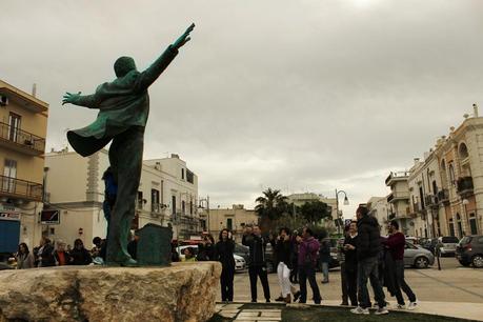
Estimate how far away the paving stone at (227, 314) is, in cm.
756.6
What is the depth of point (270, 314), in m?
7.69
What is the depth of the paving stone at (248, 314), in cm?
765.8
